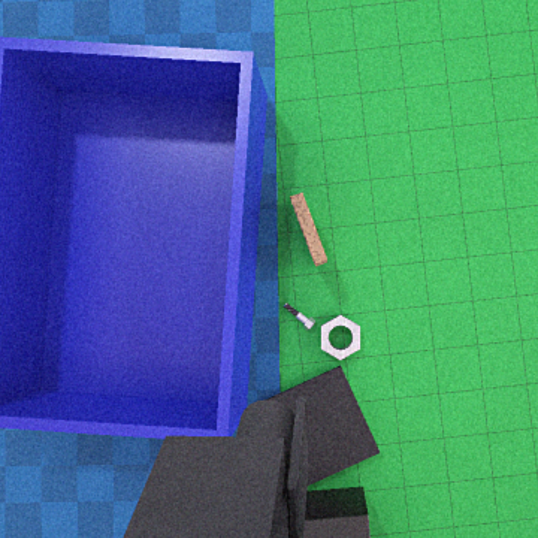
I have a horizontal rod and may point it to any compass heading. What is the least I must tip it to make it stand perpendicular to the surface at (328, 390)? 90°
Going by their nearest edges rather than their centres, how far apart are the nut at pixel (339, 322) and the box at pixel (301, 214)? 4 centimetres
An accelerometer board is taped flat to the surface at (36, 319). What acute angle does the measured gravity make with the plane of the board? 0°
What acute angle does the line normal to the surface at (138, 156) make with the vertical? 0°
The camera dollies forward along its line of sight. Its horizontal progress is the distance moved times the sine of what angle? 6°
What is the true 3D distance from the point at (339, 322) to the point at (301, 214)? 8 centimetres
